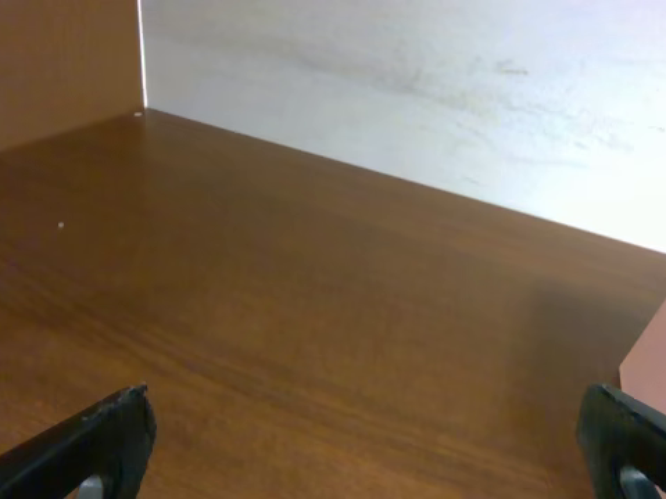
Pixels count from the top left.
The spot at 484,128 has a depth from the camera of 0.565 metres.
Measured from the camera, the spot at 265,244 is 0.453 metres away.
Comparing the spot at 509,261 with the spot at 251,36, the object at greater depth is the spot at 251,36.
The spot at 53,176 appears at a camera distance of 0.515 metres.
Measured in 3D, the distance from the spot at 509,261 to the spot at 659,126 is 0.241 metres.
